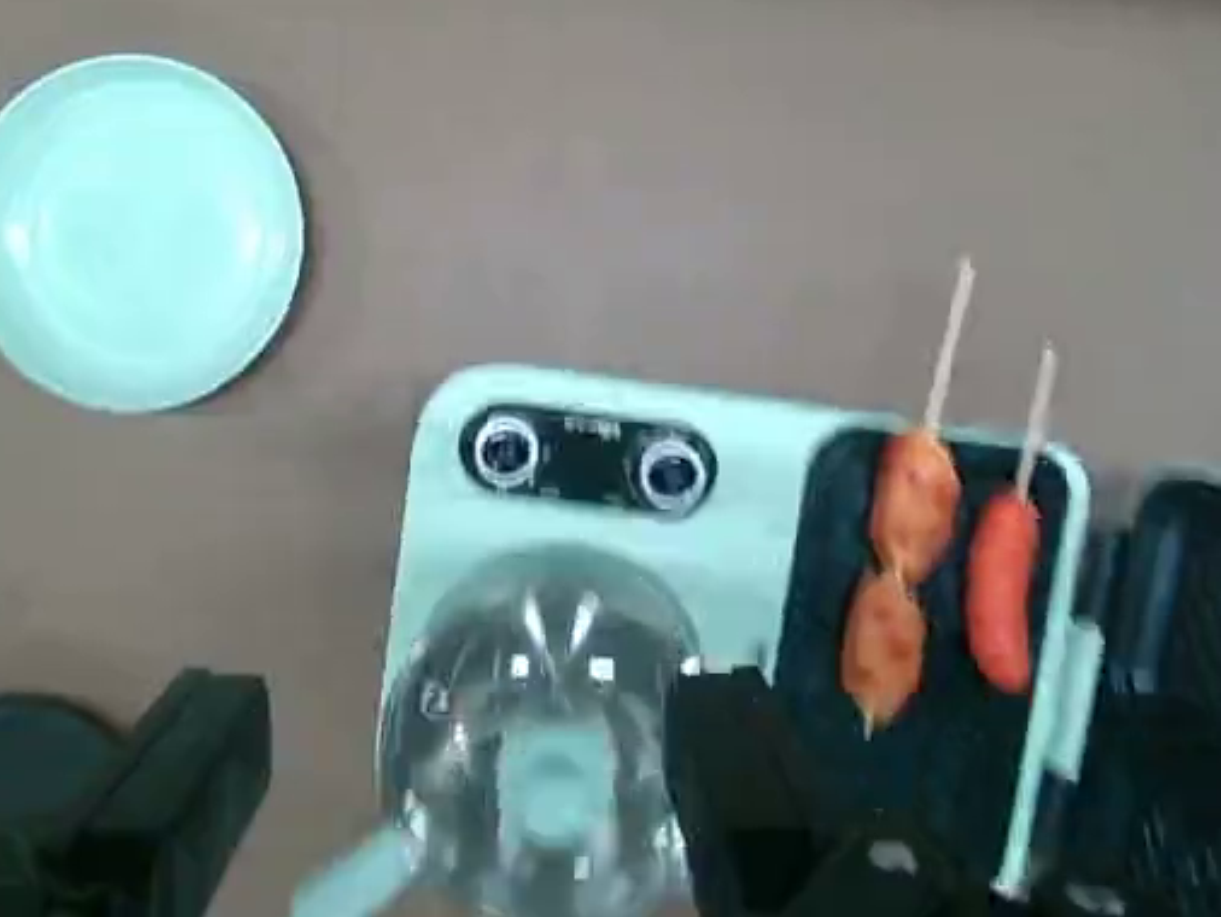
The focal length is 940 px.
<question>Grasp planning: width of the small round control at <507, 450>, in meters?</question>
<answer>0.033 meters</answer>
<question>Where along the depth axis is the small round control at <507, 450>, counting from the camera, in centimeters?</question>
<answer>47.3 centimeters</answer>
